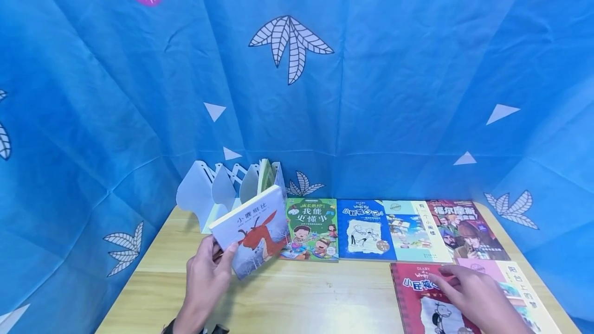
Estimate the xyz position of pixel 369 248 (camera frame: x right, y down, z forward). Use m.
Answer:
(0.174, 0.238, 0.580)

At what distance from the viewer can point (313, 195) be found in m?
0.722

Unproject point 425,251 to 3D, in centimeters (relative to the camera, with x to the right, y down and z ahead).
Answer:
(31.5, 24.2, 56.4)

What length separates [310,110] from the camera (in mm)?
485

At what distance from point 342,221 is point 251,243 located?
0.298 metres

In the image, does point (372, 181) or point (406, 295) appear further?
point (372, 181)

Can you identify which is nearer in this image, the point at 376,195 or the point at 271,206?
the point at 271,206

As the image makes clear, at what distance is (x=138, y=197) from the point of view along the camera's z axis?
593 mm

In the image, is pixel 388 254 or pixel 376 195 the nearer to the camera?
pixel 388 254

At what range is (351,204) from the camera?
69.4 cm

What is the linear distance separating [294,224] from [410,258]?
0.323m

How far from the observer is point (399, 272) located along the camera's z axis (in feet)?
1.725

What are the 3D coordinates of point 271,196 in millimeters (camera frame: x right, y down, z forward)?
(-61, 63, 422)

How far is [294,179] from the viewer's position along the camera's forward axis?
0.664 metres

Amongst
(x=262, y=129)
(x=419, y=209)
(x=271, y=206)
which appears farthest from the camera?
(x=419, y=209)

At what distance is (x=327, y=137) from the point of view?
527 millimetres

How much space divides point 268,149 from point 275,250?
0.927 feet

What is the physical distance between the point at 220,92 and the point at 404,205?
620 millimetres

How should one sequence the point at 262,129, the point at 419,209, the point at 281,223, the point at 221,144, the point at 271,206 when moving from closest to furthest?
the point at 271,206 < the point at 281,223 < the point at 262,129 < the point at 221,144 < the point at 419,209

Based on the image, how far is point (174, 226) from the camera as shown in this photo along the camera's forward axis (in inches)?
26.57

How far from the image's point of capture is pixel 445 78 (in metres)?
0.410

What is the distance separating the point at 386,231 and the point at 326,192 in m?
0.212

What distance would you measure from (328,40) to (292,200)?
51.2 centimetres
